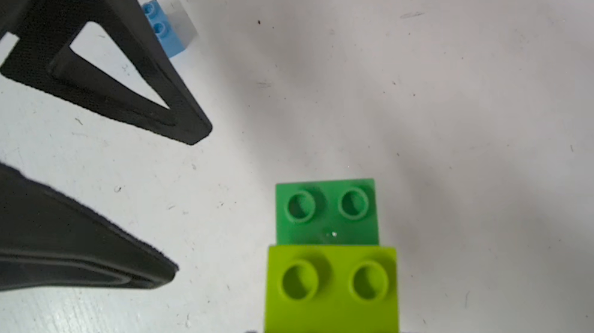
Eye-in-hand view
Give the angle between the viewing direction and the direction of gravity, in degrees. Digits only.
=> 12
